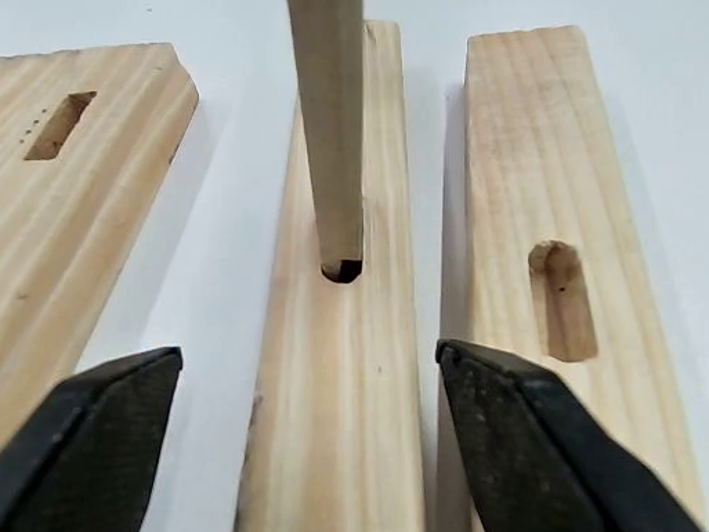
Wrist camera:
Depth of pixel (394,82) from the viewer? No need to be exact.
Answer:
Depth: 17 centimeters.
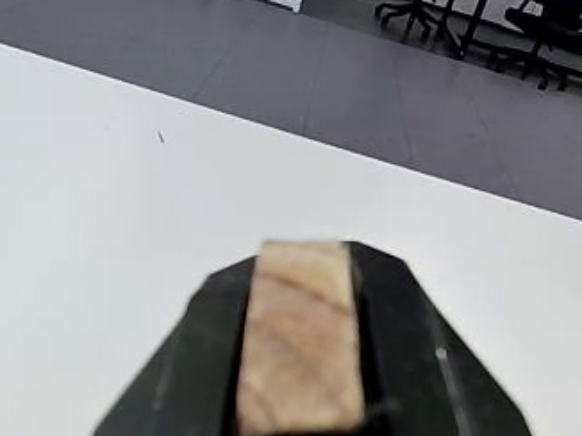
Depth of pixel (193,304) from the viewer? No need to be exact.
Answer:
Depth: 7 centimeters.
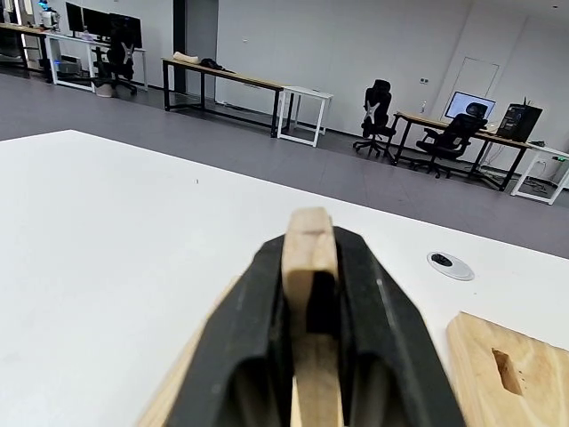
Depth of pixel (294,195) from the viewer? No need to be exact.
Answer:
Depth: 48 centimeters.
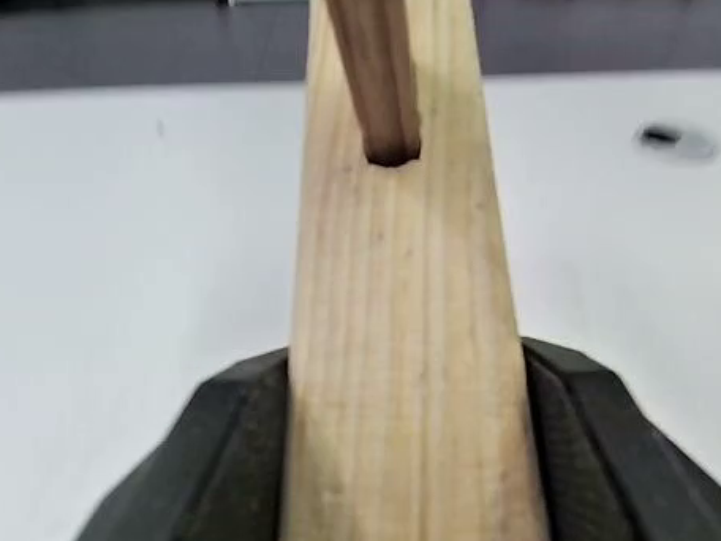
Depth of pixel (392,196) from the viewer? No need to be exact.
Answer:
Depth: 10 centimeters.
